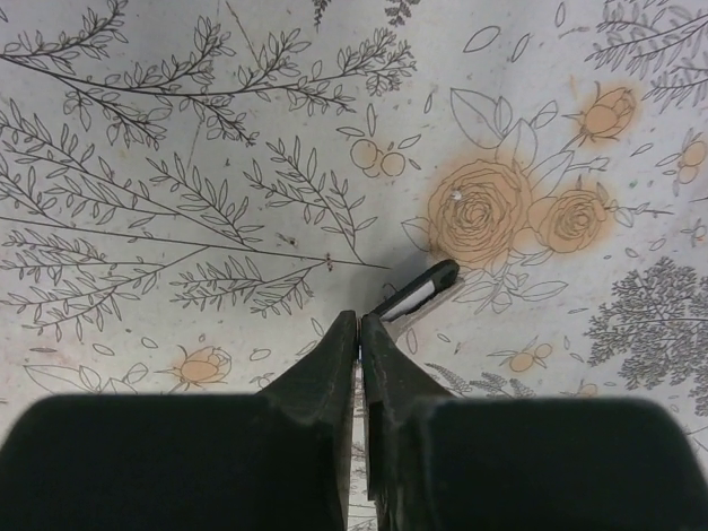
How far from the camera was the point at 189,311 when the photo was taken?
0.155m

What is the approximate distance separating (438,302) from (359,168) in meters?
0.061

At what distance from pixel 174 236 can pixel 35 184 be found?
0.040 meters

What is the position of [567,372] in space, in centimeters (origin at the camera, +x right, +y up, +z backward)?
(10.0, -5.0, -20.3)

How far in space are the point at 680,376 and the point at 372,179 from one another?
197 mm

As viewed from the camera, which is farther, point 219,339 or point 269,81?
point 219,339

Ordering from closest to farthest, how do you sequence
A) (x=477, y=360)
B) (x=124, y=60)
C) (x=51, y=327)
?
(x=124, y=60) → (x=51, y=327) → (x=477, y=360)

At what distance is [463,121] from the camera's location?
144 mm

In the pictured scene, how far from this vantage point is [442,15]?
5.07 inches

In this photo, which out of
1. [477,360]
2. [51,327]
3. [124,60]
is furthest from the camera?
[477,360]

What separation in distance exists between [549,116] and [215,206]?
0.377 feet

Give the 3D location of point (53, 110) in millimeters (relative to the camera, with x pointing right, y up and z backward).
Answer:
(-82, 43, -122)

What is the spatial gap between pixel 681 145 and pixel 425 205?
101 mm

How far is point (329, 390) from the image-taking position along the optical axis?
0.083 m

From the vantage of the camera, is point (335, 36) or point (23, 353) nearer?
point (335, 36)

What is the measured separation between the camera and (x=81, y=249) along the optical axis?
139 mm

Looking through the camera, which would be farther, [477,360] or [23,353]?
[477,360]

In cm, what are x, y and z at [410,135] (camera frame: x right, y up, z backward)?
(1.8, 4.2, -14.3)

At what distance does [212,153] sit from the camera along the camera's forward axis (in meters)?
0.134

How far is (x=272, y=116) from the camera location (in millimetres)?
133

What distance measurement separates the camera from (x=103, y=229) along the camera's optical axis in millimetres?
138

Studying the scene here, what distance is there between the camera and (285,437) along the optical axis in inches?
1.66

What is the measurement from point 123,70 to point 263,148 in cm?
4.2
